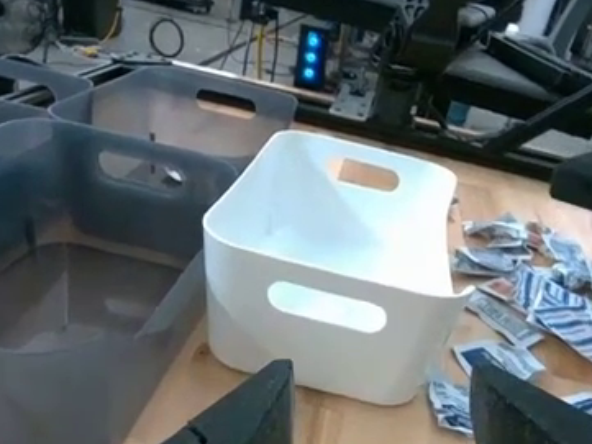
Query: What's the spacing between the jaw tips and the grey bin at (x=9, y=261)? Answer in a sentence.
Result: The distance from the fingertips to the grey bin at (x=9, y=261) is 0.339 meters.
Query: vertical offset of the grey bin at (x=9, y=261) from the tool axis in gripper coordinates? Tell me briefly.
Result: It's 0.046 meters down.
